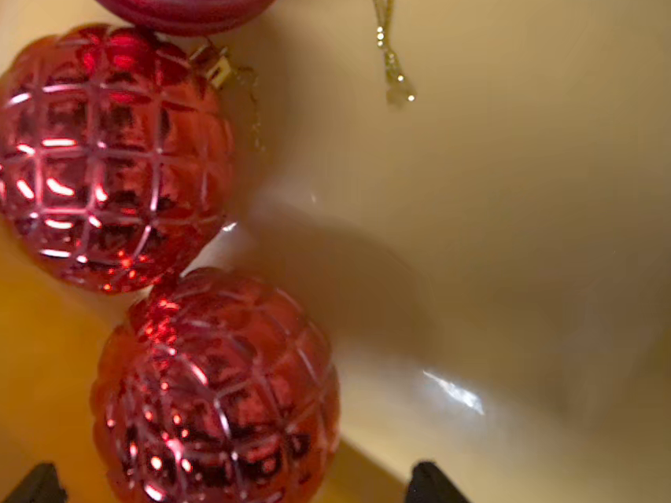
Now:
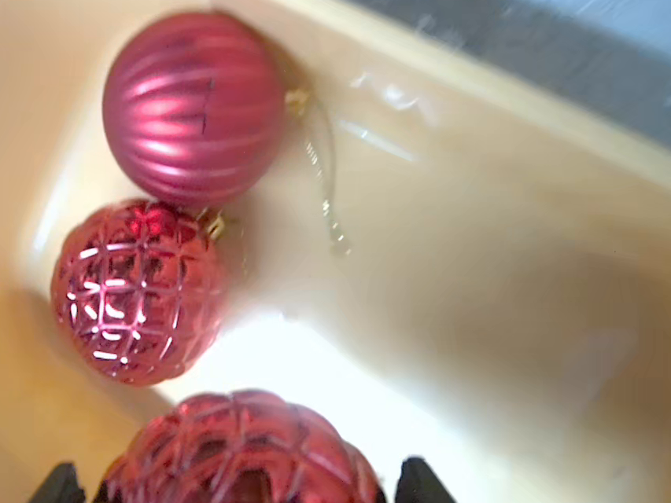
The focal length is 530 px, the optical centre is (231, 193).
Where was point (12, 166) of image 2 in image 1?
out of view
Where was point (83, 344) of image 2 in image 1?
[22, 237]
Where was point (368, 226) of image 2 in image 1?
[440, 64]
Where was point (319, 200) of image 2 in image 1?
[372, 24]
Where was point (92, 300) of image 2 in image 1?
[25, 171]
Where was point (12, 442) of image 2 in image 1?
out of view
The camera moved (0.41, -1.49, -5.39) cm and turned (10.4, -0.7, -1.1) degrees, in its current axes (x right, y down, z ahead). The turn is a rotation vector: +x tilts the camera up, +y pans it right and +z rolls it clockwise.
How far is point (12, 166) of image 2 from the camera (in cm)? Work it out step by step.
Same point in image 1: out of view, so can't triangulate
Estimated depth ≈ 20.1 cm
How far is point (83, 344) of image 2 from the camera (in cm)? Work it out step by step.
Same point in image 1: (22, 237)
Lens distortion: small, but non-square pixels can throw off triangulation
Estimated depth ≈ 15.3 cm
